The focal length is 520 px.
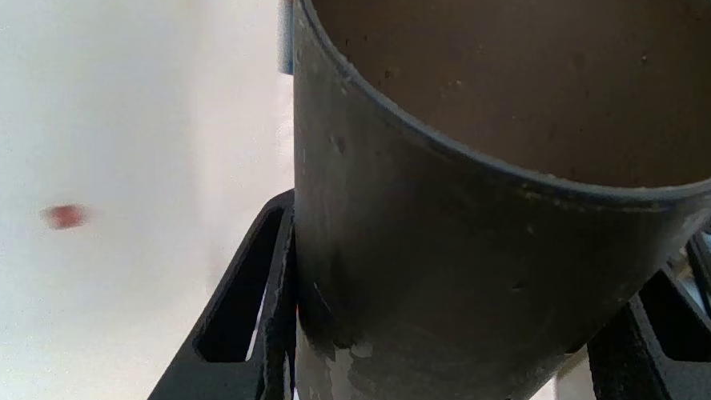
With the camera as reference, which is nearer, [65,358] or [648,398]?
[648,398]

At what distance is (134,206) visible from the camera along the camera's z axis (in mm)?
168

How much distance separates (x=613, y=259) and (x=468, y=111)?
6.9cm

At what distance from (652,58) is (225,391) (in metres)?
0.094

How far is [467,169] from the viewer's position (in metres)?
0.054

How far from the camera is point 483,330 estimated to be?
7.3 cm

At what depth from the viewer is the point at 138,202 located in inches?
6.61

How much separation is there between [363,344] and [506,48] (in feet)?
0.234

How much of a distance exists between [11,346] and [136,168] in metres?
0.084

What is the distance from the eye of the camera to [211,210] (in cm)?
19.6

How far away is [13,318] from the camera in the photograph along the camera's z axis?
6.95 inches

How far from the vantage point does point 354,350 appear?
0.300ft

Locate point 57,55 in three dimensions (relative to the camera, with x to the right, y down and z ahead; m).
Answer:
(-0.073, -0.035, 0.133)

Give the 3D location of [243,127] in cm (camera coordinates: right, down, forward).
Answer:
(-4.2, -2.7, 20.2)

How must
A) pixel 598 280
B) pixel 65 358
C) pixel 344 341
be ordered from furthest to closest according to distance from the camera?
pixel 65 358 → pixel 344 341 → pixel 598 280

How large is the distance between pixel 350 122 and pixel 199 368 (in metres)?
0.046

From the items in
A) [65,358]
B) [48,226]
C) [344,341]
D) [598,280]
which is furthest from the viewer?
[65,358]

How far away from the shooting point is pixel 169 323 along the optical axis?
209mm

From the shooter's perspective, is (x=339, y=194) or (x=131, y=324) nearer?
(x=339, y=194)

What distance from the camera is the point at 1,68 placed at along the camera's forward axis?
0.128 meters

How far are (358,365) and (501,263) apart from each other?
42 mm

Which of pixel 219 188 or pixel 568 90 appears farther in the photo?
pixel 219 188

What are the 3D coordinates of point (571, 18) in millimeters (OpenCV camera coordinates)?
(44, -37, 105)
